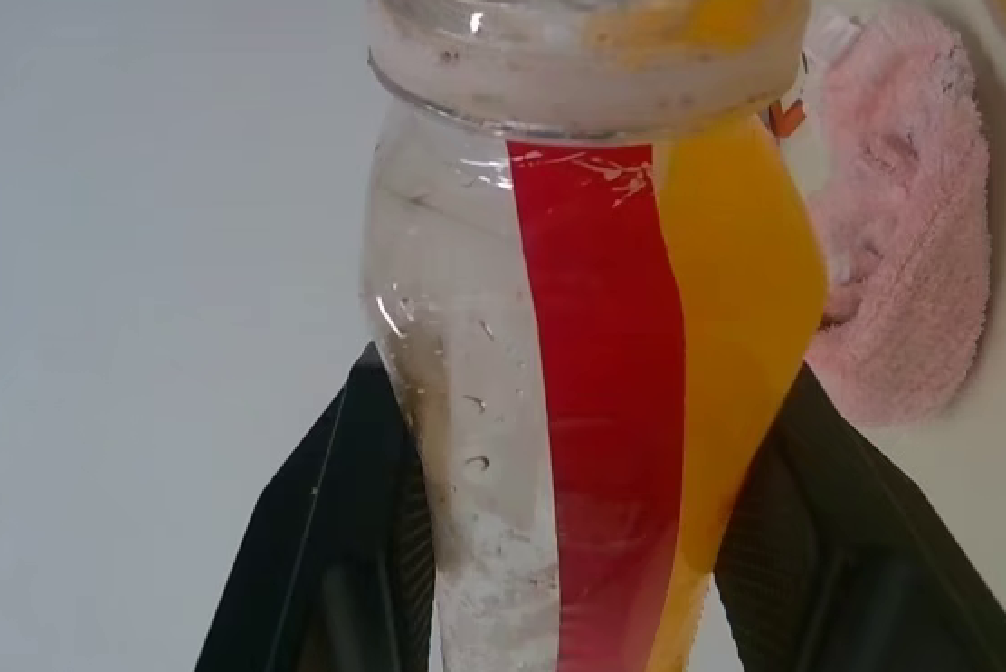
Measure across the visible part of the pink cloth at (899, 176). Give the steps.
Real span: about 18.8 cm
Opposite edges: (897, 423), (902, 8)
Span in pixels = sqrt((902 - 897)^2 + (423 - 8)^2) = 415 px
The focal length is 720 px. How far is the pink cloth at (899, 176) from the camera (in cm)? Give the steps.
Distance from the camera = focal length * real span / span in pixels = 720 * 18.8 / 415 = 32.6 cm
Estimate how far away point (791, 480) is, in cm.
6.2
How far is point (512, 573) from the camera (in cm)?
7.4
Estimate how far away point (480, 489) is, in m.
0.070
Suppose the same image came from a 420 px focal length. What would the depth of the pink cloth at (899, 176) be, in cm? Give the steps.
Distance from the camera = focal length * real span / span in pixels = 420 * 18.8 / 415 = 19.0 cm
